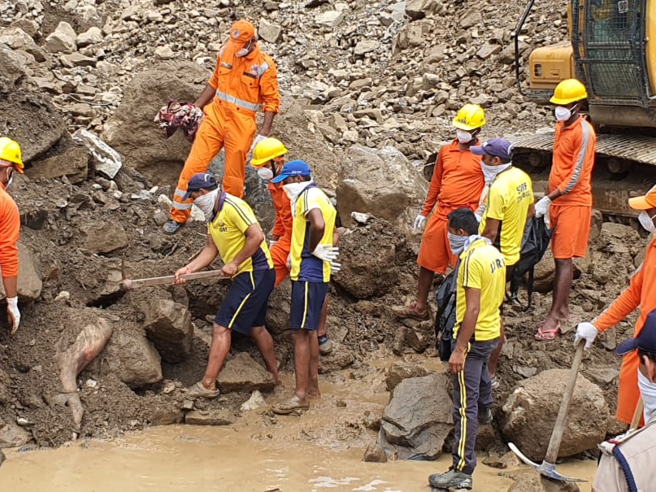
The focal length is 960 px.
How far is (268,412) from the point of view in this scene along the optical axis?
278 inches

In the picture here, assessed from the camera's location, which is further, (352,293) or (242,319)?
(352,293)

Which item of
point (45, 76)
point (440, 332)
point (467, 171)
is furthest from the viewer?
point (45, 76)

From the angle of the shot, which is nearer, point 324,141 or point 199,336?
point 199,336

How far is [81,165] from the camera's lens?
28.9 ft

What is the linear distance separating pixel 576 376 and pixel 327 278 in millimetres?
2043

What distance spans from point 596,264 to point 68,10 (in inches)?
443

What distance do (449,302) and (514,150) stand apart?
15.0ft

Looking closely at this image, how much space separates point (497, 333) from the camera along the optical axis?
19.3 ft

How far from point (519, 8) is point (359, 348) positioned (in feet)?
28.8

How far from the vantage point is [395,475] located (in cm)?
608

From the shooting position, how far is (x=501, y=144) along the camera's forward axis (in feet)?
23.2

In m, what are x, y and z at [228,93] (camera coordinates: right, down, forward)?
(-0.90, -1.39, 8.76)

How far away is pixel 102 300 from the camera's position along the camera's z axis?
7577 millimetres

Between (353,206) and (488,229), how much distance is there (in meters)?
2.51

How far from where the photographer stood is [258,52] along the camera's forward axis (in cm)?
882

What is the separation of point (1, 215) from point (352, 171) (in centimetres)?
419

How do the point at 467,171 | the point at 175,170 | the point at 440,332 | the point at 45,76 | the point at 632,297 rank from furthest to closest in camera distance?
1. the point at 45,76
2. the point at 175,170
3. the point at 467,171
4. the point at 440,332
5. the point at 632,297

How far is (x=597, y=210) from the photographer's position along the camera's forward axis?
32.5 ft

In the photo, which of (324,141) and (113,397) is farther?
(324,141)

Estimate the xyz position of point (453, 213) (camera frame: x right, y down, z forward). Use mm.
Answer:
(775, -201, 5887)

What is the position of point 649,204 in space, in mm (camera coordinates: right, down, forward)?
(1801, -232, 5280)

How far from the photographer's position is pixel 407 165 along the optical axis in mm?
9732
